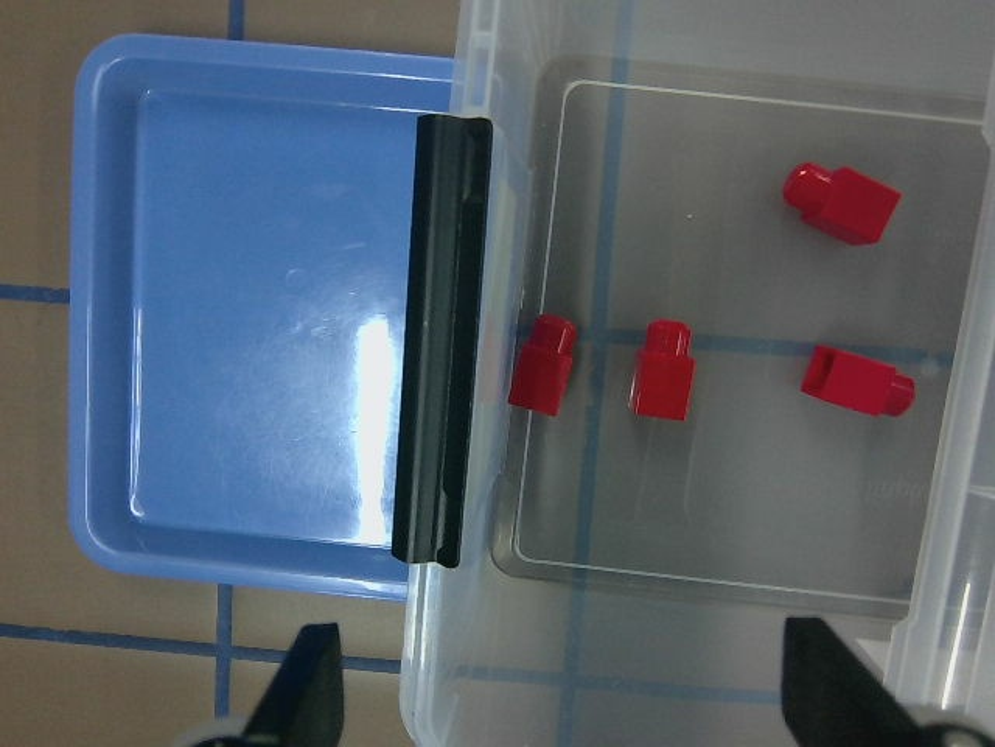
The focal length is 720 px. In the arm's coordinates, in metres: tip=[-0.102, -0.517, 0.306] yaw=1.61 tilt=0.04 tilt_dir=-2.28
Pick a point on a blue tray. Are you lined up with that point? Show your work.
Blue tray: pixel (243, 171)
Where the gripper would land: (539, 425)
Offset right in the image ≈ -0.181 m
Offset up in the image ≈ 0.164 m
Image right, in the arm's axes = (cos(yaw), sin(yaw)) = (cos(1.61), sin(1.61)) = (-0.039, 0.999)
Image up, in the arm's axes = (-sin(yaw), cos(yaw)) = (-0.999, -0.039)
Move = offset right × image right + offset up × image up = -0.181 × (-0.039, 0.999) + 0.164 × (-0.999, -0.039) = (-0.157, -0.187) m
Goal = tip + move = (-0.102, -0.517) + (-0.157, -0.187) = (-0.259, -0.704) m
Length of the move = √((-0.157)² + (-0.187)²) = 0.244 m
Lined up (within 0.02 m)? 0.244 ≥ 0.02, so no
